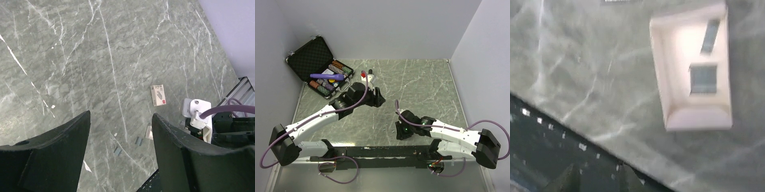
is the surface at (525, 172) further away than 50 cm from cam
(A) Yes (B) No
B
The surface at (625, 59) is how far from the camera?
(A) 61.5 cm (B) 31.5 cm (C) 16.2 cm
C
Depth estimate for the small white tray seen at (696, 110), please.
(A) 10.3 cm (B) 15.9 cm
B
